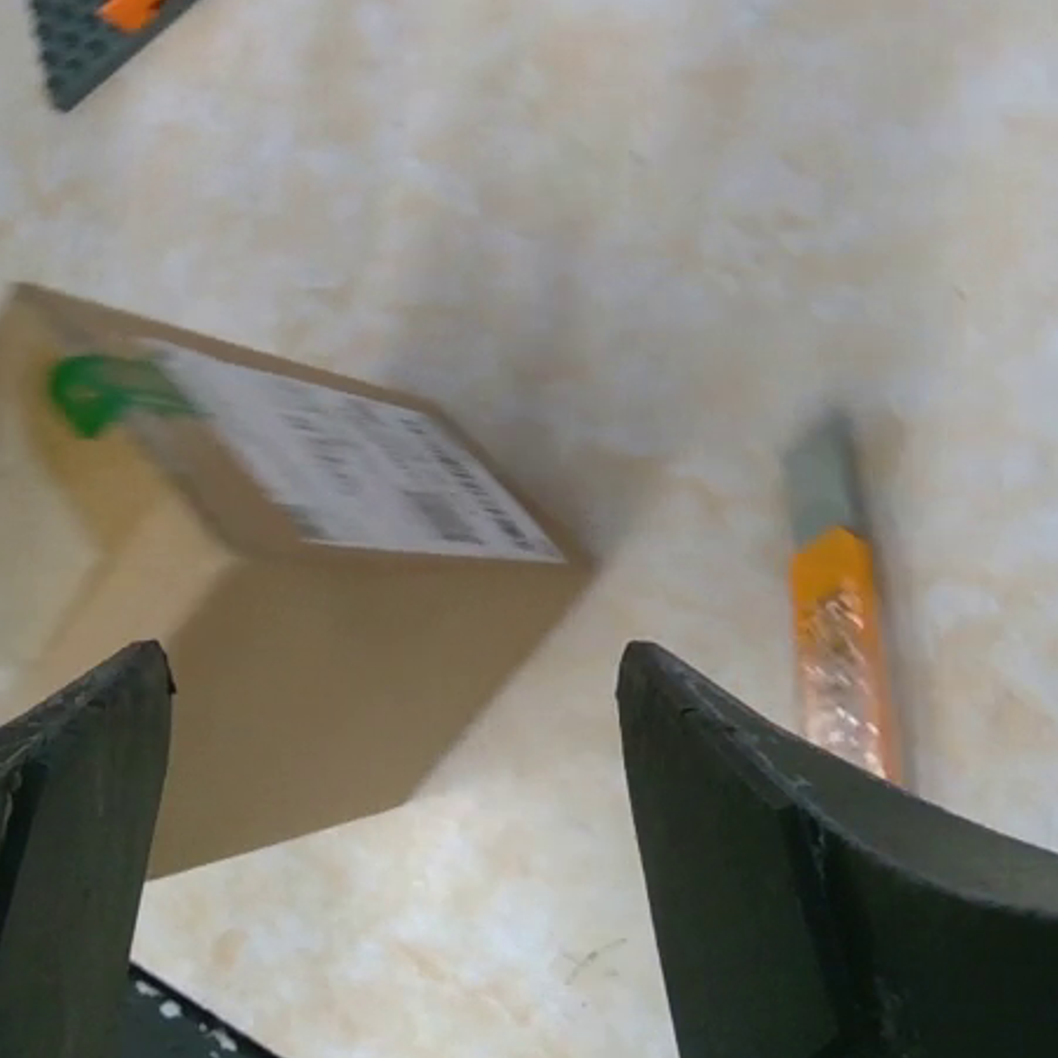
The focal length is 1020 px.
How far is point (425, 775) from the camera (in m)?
0.372
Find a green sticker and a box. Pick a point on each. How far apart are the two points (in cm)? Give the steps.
Green sticker: pixel (102, 385), depth: about 21.4 cm
Box: pixel (177, 491), depth: about 20.0 cm
Gap across the image: about 3.0 cm
Depth gap = 21.4 - 20.0 = 1.4 cm
Straight-line distance = sqrt(gap across the image^2 + depth gap^2) = sqrt(3.0^2 + 1.4^2) = 3.3 cm
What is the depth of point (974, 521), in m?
0.282
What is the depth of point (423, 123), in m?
0.391
